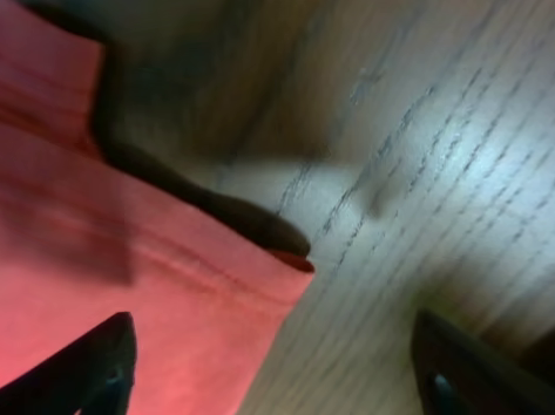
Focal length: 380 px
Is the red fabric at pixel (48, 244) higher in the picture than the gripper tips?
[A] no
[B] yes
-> B
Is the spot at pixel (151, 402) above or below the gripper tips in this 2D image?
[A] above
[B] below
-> B
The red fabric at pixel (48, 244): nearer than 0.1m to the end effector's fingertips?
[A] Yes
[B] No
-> A
